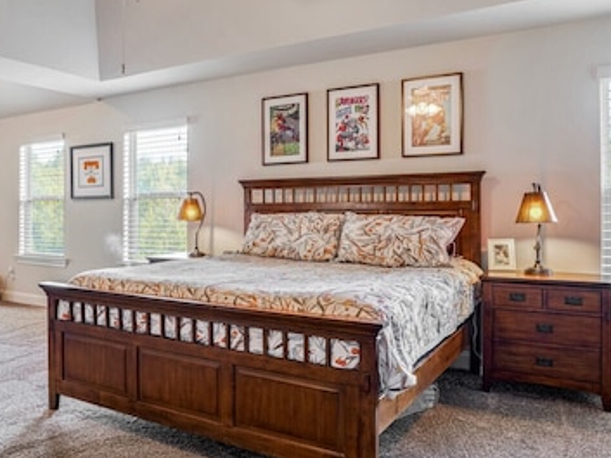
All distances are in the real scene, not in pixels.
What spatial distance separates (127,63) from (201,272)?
8.71 ft

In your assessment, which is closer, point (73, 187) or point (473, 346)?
point (473, 346)

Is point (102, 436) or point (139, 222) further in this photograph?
point (139, 222)

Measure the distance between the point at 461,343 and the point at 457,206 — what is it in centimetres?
107

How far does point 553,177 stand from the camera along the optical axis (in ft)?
13.5

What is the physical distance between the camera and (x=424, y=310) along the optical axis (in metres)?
2.86

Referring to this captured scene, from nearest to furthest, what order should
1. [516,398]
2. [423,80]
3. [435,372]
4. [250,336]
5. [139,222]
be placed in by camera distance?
1. [250,336]
2. [435,372]
3. [516,398]
4. [423,80]
5. [139,222]

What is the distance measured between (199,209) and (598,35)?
354cm

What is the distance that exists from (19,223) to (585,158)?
22.0 ft

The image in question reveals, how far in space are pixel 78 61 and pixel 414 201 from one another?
3325mm

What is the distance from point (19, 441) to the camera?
282 cm

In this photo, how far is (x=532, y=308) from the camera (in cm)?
366

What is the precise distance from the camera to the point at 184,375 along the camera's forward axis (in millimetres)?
2728

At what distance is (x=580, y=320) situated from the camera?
3.55 m

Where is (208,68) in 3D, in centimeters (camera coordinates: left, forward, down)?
(90, 488, -148)

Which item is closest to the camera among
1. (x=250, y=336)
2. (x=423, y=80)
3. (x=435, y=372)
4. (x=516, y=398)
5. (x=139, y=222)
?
(x=250, y=336)

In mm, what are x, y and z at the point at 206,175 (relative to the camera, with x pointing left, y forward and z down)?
(1028, 5498, -556)

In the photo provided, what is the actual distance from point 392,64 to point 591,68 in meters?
1.42

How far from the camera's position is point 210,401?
8.69 ft

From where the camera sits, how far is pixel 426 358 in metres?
2.95

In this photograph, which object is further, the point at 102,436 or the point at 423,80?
the point at 423,80

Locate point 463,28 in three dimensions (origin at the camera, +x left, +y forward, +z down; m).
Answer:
(-1.12, 4.00, -1.45)

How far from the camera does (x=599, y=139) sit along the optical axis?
3.96 metres
